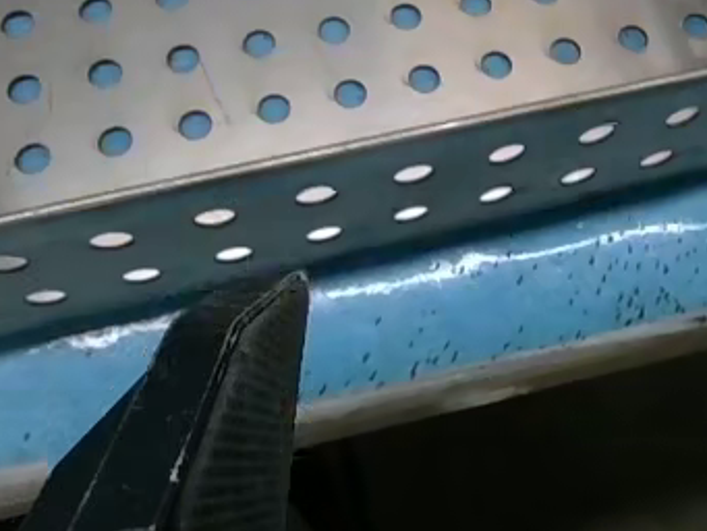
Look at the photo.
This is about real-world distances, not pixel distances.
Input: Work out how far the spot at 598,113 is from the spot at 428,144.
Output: 2.8 centimetres
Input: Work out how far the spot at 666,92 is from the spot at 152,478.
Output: 9.3 centimetres
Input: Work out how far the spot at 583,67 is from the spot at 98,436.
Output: 12.7 centimetres
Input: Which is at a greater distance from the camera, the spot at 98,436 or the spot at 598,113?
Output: the spot at 598,113
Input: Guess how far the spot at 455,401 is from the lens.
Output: 16.3 centimetres
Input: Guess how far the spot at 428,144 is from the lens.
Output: 11.8 centimetres
